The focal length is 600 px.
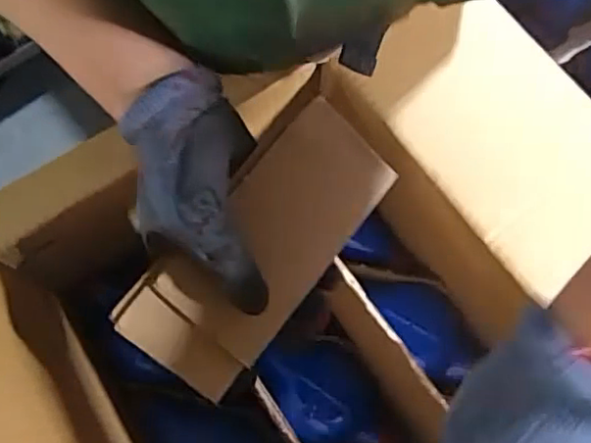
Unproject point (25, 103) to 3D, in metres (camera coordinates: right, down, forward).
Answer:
(-0.608, -0.266, 1.359)

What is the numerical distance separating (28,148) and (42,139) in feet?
0.117

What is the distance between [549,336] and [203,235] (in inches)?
6.63

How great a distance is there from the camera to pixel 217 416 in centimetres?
48.1

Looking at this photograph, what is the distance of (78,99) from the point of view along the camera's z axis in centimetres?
136.0

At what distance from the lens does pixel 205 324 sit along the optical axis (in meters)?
0.330

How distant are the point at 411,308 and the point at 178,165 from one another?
27.1 cm

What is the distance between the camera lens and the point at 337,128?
36.6cm

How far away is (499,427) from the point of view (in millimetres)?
254

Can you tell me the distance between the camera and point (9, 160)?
4.391 ft

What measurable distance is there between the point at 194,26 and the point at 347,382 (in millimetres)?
309

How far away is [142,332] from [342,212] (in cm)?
13.3

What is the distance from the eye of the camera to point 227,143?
332 mm

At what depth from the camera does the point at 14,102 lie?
4.454 feet

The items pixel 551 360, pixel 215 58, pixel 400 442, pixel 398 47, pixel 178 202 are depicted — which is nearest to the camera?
pixel 551 360

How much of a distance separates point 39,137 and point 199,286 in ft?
3.857

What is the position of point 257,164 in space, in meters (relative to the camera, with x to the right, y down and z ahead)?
(-0.022, -0.033, 0.346)

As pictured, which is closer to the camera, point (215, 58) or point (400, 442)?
point (215, 58)

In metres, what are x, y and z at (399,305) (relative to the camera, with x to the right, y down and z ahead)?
(0.087, 0.071, 0.507)

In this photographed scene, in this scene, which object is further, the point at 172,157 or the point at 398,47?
the point at 398,47

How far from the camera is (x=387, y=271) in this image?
525 mm

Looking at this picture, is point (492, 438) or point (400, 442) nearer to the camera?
point (492, 438)

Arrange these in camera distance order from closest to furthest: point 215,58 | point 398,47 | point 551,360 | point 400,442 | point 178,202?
1. point 551,360
2. point 178,202
3. point 215,58
4. point 398,47
5. point 400,442
